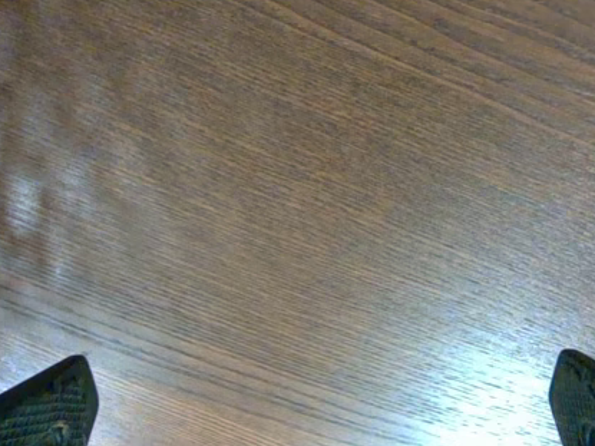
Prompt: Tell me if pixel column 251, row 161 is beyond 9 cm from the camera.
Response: Yes

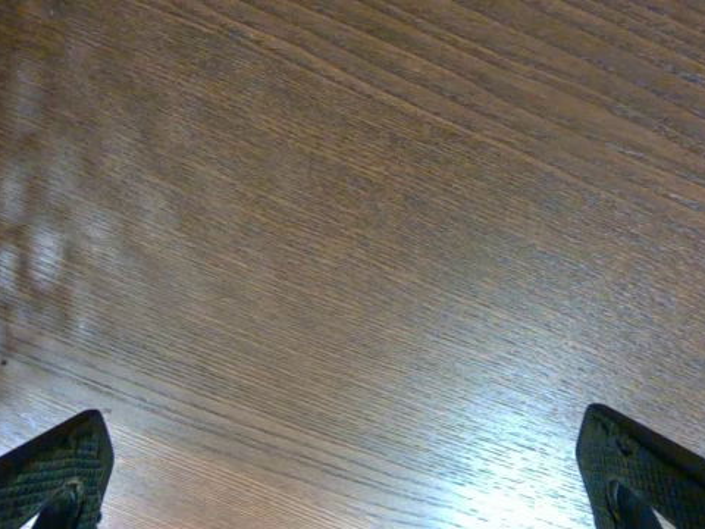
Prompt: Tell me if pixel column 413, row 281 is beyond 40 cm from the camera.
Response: No

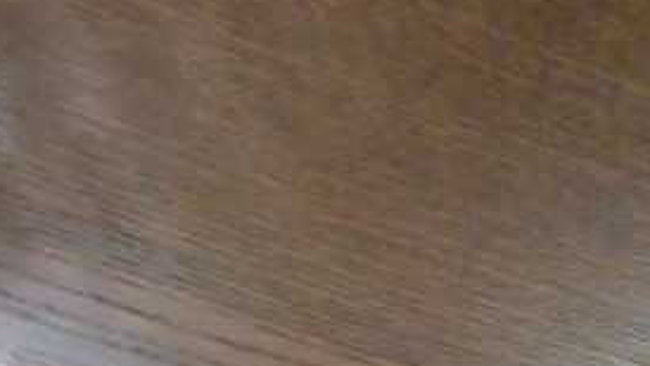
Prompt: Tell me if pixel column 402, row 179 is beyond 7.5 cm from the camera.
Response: Yes

